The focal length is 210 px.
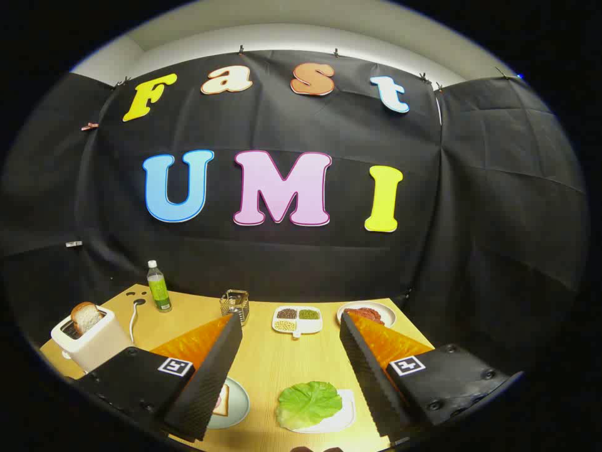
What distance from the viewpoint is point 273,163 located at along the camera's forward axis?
74.9cm

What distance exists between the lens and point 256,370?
36.6 centimetres

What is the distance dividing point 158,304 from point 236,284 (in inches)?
13.40

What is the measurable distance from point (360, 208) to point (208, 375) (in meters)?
0.81

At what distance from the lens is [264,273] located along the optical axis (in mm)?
793

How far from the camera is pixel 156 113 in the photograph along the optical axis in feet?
2.13

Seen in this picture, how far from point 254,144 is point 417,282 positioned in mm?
1047

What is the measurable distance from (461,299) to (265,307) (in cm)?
88.2

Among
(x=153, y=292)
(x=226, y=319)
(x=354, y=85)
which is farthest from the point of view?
(x=354, y=85)

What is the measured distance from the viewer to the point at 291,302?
0.76 metres

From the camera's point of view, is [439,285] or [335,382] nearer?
[335,382]

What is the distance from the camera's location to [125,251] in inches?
28.01

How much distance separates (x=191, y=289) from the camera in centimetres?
76.3

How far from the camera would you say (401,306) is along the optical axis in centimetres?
89.9

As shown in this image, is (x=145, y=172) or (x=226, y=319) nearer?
(x=226, y=319)

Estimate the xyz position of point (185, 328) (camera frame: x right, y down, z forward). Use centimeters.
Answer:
(-36.4, 36.7, 49.5)

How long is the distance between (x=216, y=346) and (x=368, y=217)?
31.84 inches

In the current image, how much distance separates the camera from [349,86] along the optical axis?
0.75 metres

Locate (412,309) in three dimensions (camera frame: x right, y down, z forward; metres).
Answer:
(0.594, 0.492, 0.884)

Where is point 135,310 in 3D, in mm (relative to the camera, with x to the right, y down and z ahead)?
(-609, 349, 509)

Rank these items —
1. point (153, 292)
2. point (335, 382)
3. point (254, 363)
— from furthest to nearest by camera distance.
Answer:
point (153, 292) > point (254, 363) > point (335, 382)

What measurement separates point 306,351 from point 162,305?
1.702 feet

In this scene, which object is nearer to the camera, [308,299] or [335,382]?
[335,382]
